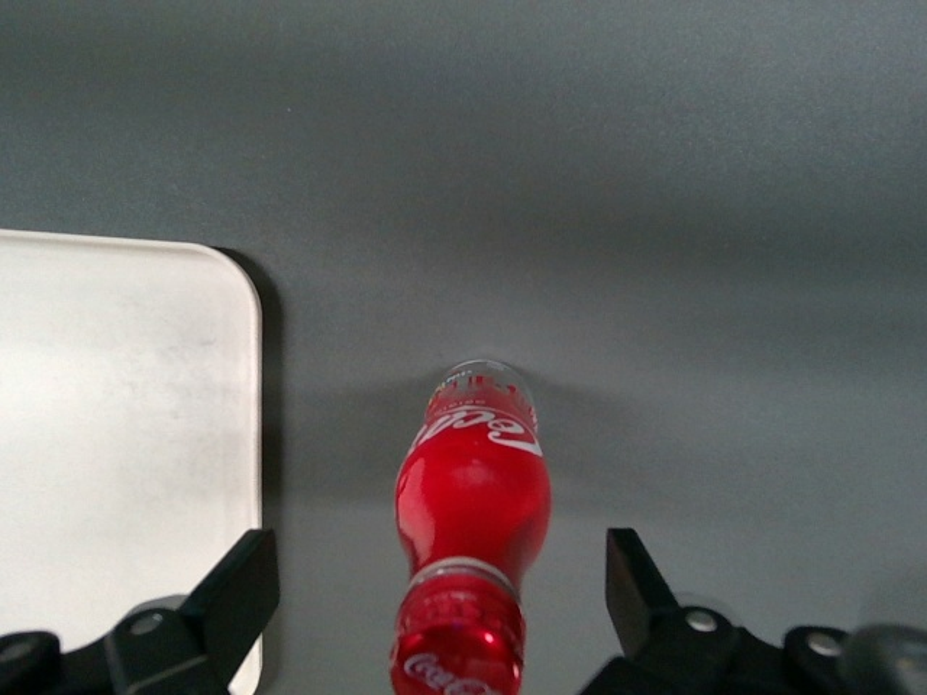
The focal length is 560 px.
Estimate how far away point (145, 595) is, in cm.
31.0
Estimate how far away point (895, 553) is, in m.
0.298
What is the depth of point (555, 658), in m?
0.313
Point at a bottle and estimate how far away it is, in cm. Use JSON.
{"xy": [471, 484], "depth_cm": 15.4}
